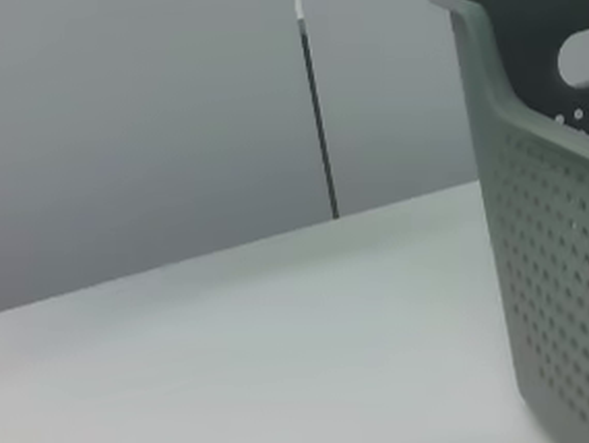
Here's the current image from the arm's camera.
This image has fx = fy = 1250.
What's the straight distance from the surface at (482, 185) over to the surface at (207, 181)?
Best guess: 445 millimetres.
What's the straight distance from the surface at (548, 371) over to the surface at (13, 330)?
Best guess: 386 millimetres.
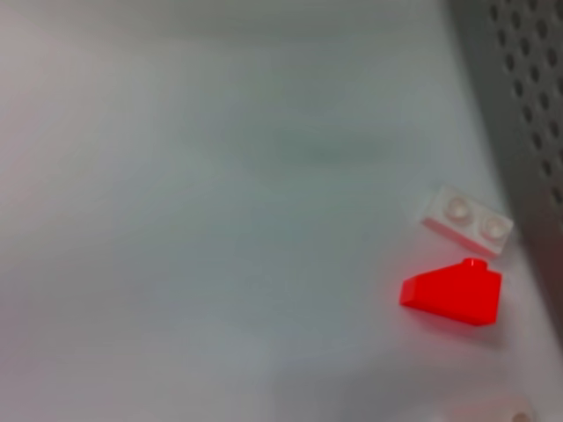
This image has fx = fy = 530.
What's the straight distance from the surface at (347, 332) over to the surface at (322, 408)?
Best guess: 29 millimetres.
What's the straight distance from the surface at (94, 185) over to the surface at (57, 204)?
Best guess: 15 millimetres.
